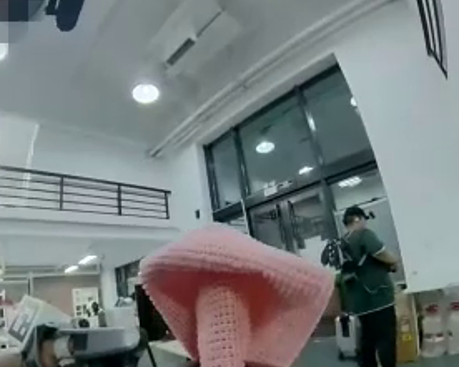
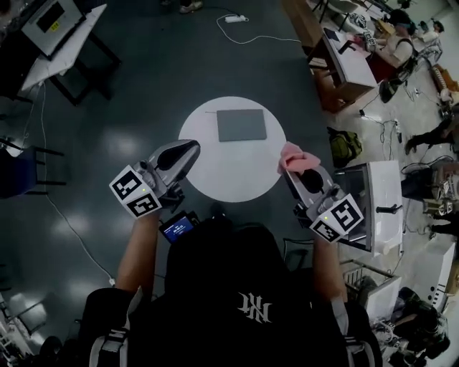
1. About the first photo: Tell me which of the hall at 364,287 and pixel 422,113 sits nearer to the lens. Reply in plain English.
The hall at 364,287 is closer to the camera.
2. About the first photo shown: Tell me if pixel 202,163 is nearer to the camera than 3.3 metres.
No.
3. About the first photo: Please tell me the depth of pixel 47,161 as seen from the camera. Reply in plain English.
That's 4.64 metres.
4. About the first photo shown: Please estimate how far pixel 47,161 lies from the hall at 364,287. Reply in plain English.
It comes to 5.85 metres.
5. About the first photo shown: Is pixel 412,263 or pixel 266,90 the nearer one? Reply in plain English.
Pixel 412,263 is the nearer one.
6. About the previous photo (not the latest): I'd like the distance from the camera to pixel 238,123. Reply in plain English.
The depth is 5.49 metres.
